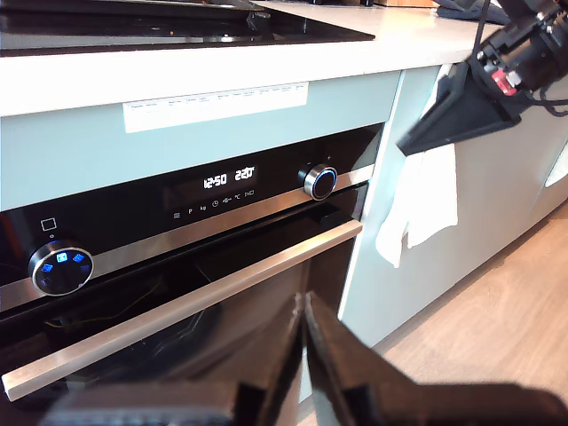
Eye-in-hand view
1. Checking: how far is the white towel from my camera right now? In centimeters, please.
Approximately 69.0 centimetres.
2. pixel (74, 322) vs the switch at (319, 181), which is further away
The switch at (319, 181).
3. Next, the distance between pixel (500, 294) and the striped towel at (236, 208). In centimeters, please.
I can't tell, because I don't see any striped towel.
